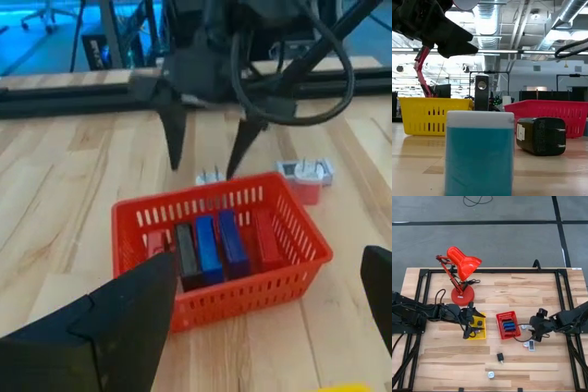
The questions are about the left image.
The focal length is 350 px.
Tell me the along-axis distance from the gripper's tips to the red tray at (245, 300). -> About 12.2 cm.
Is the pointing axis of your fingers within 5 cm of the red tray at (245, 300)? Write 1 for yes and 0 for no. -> 0
